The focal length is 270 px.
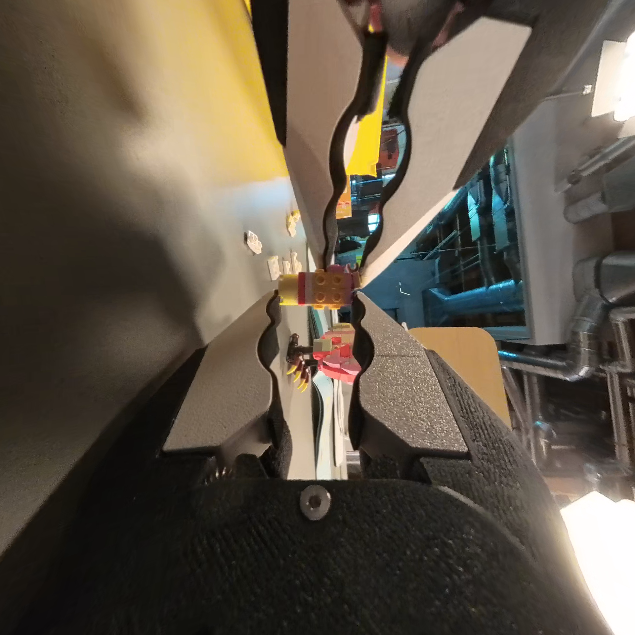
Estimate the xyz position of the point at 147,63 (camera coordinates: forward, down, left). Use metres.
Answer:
(0.094, -0.090, 0.060)

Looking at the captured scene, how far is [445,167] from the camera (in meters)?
0.091

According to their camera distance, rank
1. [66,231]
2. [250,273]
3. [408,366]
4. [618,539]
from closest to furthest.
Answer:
[66,231] < [408,366] < [250,273] < [618,539]

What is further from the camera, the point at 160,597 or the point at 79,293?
the point at 79,293

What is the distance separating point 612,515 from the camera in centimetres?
64.1

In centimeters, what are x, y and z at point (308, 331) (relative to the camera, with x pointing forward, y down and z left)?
(34.0, 1.8, 1.2)

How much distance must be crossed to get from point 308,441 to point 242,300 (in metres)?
0.213

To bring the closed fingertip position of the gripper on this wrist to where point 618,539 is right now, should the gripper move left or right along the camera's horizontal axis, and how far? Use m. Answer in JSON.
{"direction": "right", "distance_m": 0.699}

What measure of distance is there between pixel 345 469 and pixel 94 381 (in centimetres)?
74.1

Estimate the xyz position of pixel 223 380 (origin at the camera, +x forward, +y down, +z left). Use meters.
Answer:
(0.082, 0.019, 0.029)

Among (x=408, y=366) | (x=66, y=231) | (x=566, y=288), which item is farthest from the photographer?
(x=566, y=288)

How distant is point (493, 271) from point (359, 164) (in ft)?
15.478

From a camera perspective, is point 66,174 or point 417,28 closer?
point 66,174

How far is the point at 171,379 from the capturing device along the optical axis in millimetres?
82

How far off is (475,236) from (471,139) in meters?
5.099

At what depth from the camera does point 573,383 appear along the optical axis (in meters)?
2.937

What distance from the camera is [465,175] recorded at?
92 millimetres

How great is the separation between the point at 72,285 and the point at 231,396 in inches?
1.89

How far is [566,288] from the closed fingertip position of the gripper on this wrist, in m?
3.439

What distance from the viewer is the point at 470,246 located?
15.884ft

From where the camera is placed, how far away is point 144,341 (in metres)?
0.085

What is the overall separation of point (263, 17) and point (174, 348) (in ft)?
0.365

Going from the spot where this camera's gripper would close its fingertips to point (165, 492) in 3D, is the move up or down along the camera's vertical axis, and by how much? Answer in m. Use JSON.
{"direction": "down", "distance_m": 0.050}

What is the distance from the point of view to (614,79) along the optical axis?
2.448 feet

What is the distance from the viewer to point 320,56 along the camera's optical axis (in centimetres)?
8.3

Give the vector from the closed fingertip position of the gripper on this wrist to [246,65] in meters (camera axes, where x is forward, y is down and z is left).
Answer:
(0.037, -0.166, 0.050)
